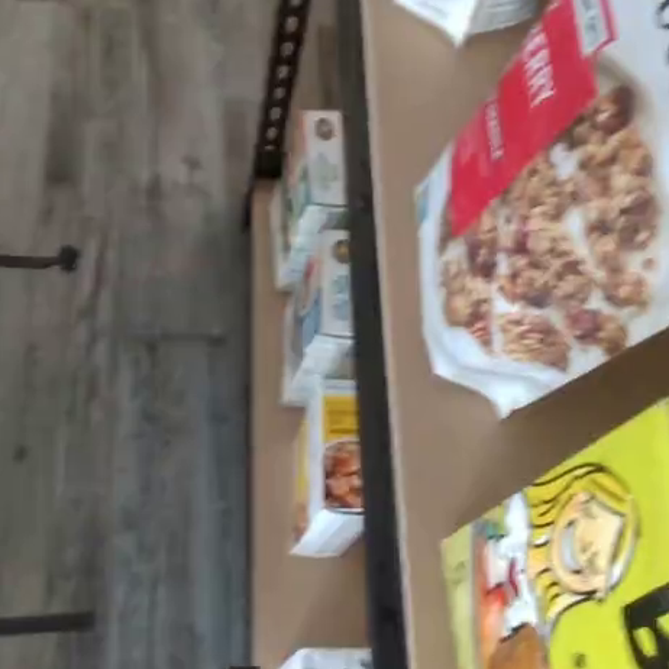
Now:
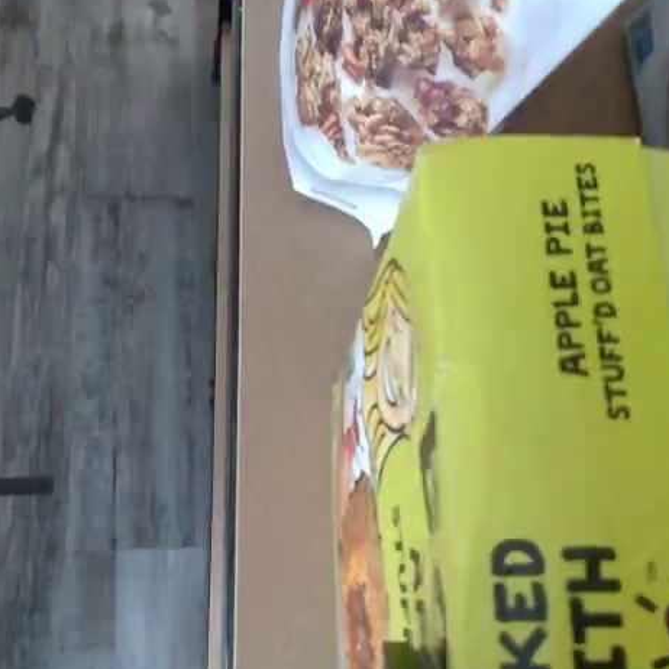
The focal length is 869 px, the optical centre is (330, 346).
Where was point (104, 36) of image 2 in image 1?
[142, 190]
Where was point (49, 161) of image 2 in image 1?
[92, 305]
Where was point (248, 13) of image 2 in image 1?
[382, 229]
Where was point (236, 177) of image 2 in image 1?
[381, 361]
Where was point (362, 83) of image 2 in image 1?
[517, 303]
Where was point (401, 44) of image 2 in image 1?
[558, 282]
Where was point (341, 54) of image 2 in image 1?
[496, 280]
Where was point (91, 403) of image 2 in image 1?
[131, 536]
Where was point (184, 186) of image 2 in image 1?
[215, 325]
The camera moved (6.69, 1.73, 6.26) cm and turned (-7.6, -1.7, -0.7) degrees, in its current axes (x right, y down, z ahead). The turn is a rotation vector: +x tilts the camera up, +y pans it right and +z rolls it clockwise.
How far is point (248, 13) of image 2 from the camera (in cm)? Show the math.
Same point in image 1: (382, 229)
Lens distortion: small
Corrected for the turn = (382, 229) rotated by (7.6, 1.7, 0.7) degrees = (412, 109)
Parallax in x = 412 - 248 = 164 px
Pixels from centre = 412 - 330 = 82 px
Depth = (focal length × move right - pixels from centre × move ahead) / parallax = (869 × 6.69 - 82 × 6.26) / 164 = (5813.61 - 513.32) / 164 = 5300.29 / 164 = 32.3 cm
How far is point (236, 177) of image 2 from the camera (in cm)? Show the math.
Same point in image 1: (381, 361)
Lens distortion: small
Corrected for the turn = (381, 361) rotated by (7.6, 1.7, 0.7) degrees = (408, 246)
Parallax in x = 408 - 236 = 172 px
Pixels from centre = 408 - 330 = 78 px
Depth = (focal length × move right - pixels from centre × move ahead) / parallax = (869 × 6.69 - 78 × 6.26) / 172 = (5813.61 - 488.28) / 172 = 5325.33 / 172 = 31.0 cm
